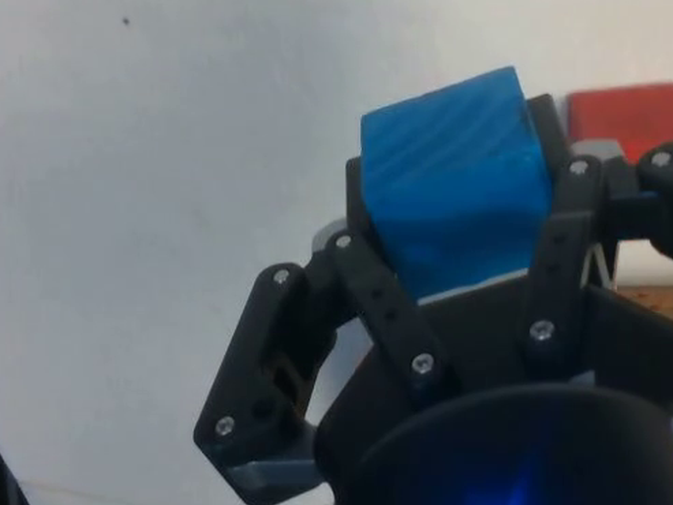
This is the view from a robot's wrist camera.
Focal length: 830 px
Compute the depth of the spot at (x=638, y=247) in camera coordinates.
Answer: about 45 centimeters
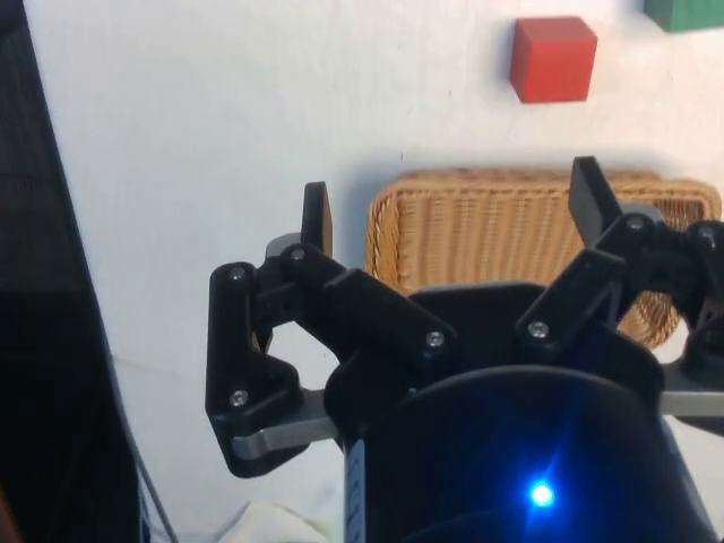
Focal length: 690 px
Compute the depth of the basket located at (x=497, y=239) in camera coordinates.
Answer: about 65 centimeters
